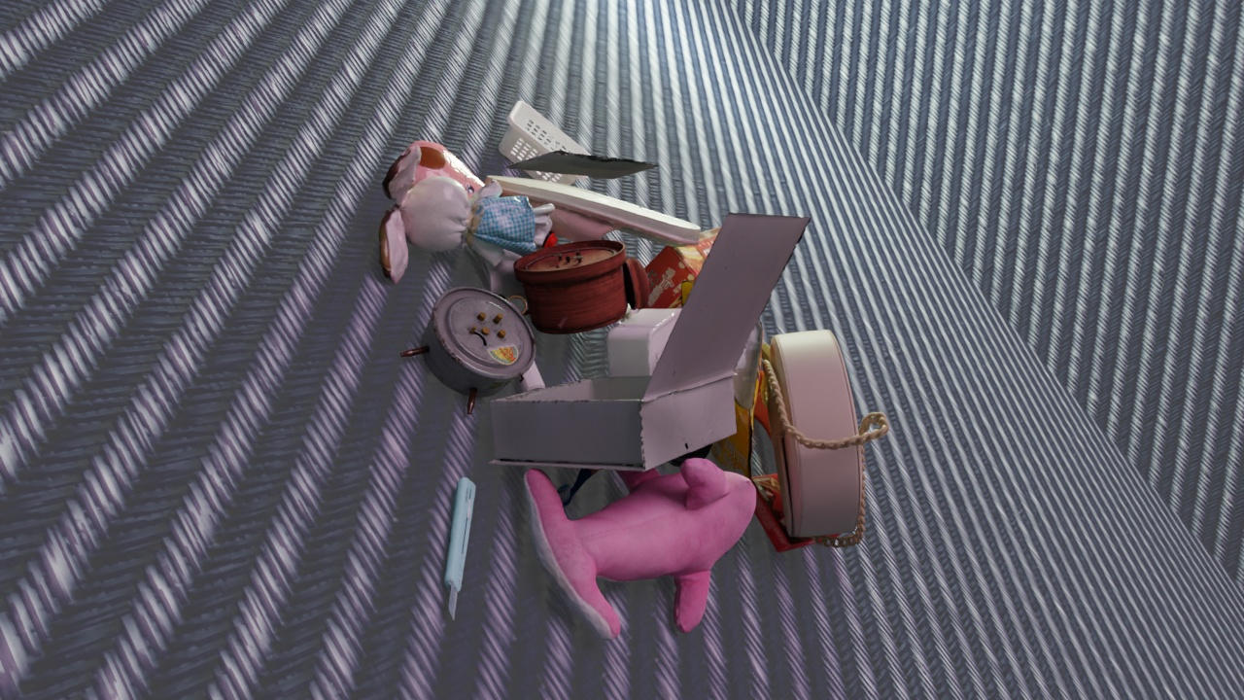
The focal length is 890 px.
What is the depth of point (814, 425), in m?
0.90
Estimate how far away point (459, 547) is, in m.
0.68
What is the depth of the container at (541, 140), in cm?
119.4
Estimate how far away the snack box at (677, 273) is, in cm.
117.2
